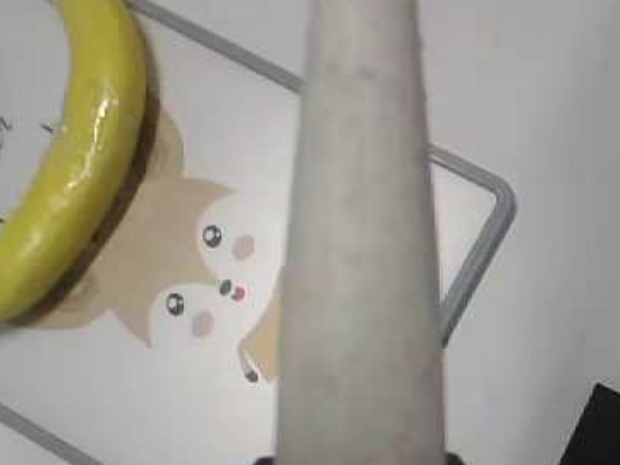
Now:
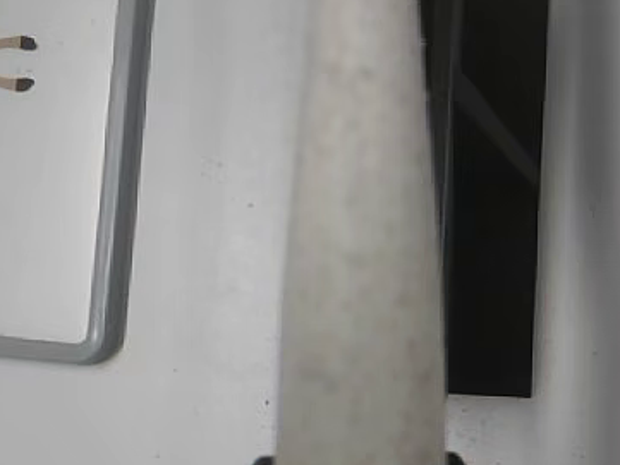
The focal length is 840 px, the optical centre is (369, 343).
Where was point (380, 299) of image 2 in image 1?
moved
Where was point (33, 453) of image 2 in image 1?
out of view
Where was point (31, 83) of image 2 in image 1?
hidden
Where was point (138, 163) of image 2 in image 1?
hidden
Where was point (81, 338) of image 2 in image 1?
out of view
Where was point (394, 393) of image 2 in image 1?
moved
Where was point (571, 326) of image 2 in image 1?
out of view
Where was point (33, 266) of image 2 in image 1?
out of view
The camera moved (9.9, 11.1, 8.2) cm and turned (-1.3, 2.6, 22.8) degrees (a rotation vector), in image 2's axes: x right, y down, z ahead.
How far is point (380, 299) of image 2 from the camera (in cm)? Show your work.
Match in image 1: it moved, so can't triangulate
Depth by eye ≈ 8.4 cm
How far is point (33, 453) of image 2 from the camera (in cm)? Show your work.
Match in image 1: out of view, so can't triangulate
Depth by eye ≈ 33.3 cm
